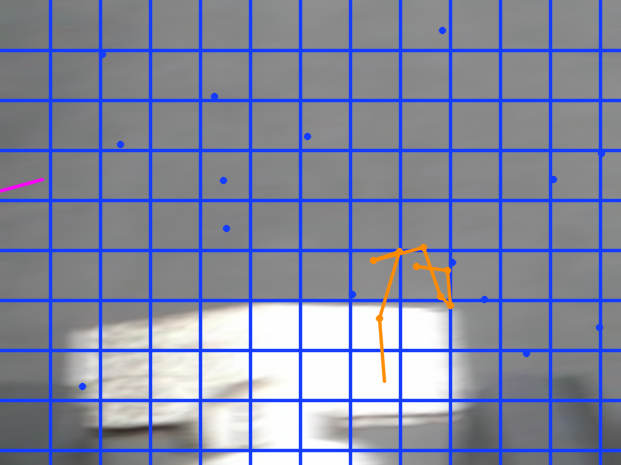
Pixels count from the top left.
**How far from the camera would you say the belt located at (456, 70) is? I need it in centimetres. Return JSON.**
{"answer_cm": 67.9}

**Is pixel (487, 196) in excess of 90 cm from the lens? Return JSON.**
{"answer": false}

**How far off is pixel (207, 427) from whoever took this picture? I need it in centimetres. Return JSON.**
{"answer_cm": 12.3}

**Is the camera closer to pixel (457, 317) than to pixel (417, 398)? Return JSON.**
{"answer": false}

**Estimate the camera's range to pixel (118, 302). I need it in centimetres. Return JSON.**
{"answer_cm": 53.8}

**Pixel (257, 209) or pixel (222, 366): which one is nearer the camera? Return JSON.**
{"answer": "pixel (222, 366)"}

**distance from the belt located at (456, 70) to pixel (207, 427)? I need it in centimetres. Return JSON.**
{"answer_cm": 58.0}

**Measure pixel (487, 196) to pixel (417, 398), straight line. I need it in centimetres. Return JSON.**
{"answer_cm": 45.7}

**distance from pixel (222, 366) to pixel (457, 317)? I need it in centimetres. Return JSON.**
{"answer_cm": 40.6}

